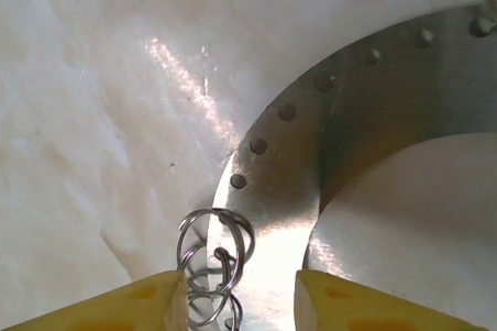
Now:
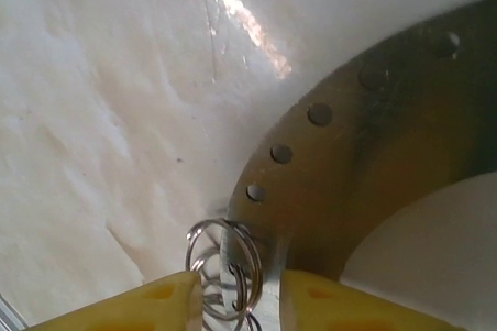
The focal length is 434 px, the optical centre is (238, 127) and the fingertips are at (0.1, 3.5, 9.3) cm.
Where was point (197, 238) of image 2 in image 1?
[187, 230]
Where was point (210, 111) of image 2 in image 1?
[201, 120]
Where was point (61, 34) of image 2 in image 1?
[76, 64]
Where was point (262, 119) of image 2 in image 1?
[242, 123]
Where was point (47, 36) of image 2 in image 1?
[64, 66]
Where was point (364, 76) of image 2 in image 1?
[318, 81]
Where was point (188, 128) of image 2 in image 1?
[181, 136]
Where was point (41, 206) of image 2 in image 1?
[37, 222]
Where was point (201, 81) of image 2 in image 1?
[194, 97]
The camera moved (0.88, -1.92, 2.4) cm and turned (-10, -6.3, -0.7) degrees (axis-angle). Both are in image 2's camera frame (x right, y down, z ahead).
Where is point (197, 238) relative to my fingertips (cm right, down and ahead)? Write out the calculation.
Match in image 1: (187, 230)
Lens distortion: small
Corrected for the turn = (187, 230) rotated by (10, 6.3, 0.7) degrees = (235, 152)
Shift in y = 152 - 238 = -86 px
Pixels from centre = 152 - 127 = 25 px
Depth = (focal length * move down - pixels from centre * move ahead) / shift = (434 * (-1.92) - 25 * 2.4) / (-86) = (-833.28 - 60) / (-86) = -893.28 / (-86) = 10.4 cm
Right of the camera = (x - centre x) * depth / focal length = (197 - 238) * 10.4 / 434 = -1.0 cm
Down from the camera = (y - centre y) * depth / focal length = (238 - 127) * 10.4 / 434 = 2.7 cm
From the fingertips = (right, down, depth) - fingertips = (-1.0, 2.7, 10.4) - (0.1, 3.5, 9.3) = (-1.1, -0.8, 1.1) cm
Between the fingers? maybe
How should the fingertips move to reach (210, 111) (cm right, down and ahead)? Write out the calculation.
Match in image 1: (201, 120)
Lens distortion: small
Corrected for the turn = (201, 120) rotated by (10, 6.3, 0.7) degrees = (249, 43)
Shift in y = 43 - 111 = -68 px
Pixels from centre = 43 - 127 = -84 px
Depth = (focal length * move down - pixels from centre * move ahead) / shift = (434 * (-1.92) - (-84) * 2.4) / (-68) = (-833.28 - (-201.6)) / (-68) = -631.68 / (-68) = 9.3 cm
Right of the camera = (x - centre x) * depth / focal length = (210 - 238) * 9.3 / 434 = -0.6 cm
Down from the camera = (y - centre y) * depth / focal length = (111 - 127) * 9.3 / 434 = -0.3 cm
From the fingertips = (right, down, depth) - fingertips = (-0.6, -0.3, 9.3) - (0.1, 3.5, 9.3) = (-0.7, -3.8, 0.0) cm
Between the fingers? no
